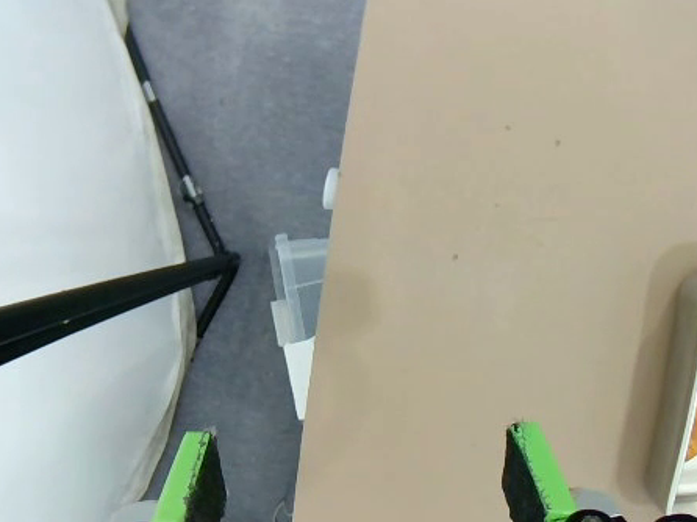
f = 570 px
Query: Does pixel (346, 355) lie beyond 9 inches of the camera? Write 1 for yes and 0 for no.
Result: 1
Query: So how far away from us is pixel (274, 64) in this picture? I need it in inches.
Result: Looking through the camera, pixel (274, 64) is about 47.8 inches away.
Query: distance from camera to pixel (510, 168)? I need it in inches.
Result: Pixel (510, 168) has a depth from the camera of 13.0 inches.
